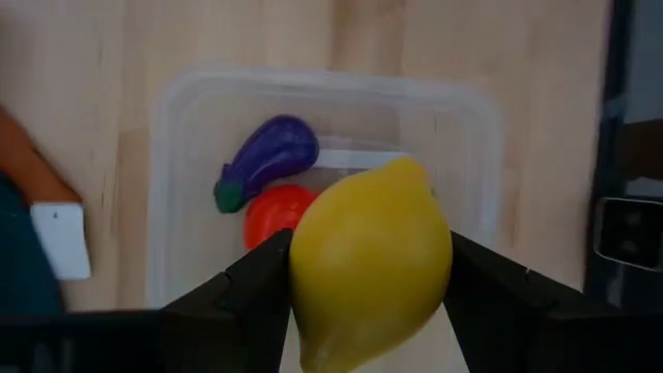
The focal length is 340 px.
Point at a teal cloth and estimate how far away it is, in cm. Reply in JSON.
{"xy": [31, 295], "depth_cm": 21.1}
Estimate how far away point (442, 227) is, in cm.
8.6
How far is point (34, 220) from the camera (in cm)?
21.0
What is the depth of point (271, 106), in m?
0.225
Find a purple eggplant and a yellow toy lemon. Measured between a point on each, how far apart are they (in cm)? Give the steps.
Purple eggplant: at (277, 154), depth ~ 19.5 cm
Yellow toy lemon: at (371, 245), depth ~ 7.8 cm
Offset in the image plane ~ 5.3 cm
Depth offset = 19.5 - 7.8 = 11.7 cm
Distance = sqrt(offset in the image plane**2 + depth offset**2) = sqrt(5.3**2 + 11.7**2) = 12.8 cm
